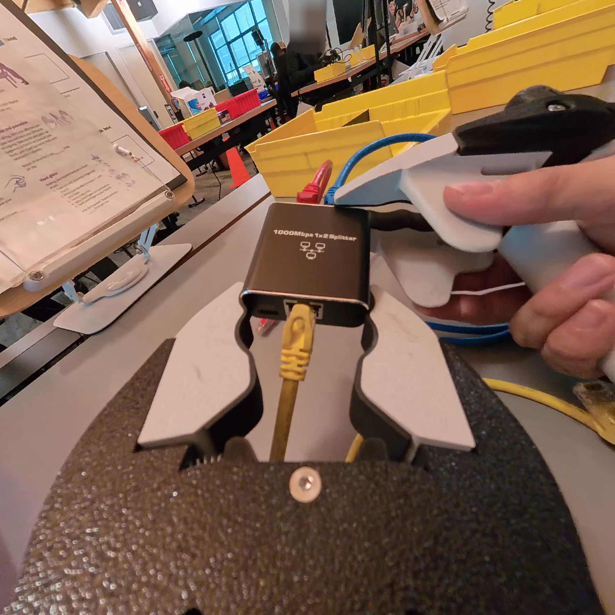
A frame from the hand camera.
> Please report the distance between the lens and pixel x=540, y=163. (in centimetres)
11.1
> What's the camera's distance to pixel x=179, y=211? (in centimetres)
357.5
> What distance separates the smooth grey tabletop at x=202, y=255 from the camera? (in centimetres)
45.2
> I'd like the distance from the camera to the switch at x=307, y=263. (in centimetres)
10.9
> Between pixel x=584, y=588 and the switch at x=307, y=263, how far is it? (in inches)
4.0
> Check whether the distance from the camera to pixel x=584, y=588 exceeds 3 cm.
yep
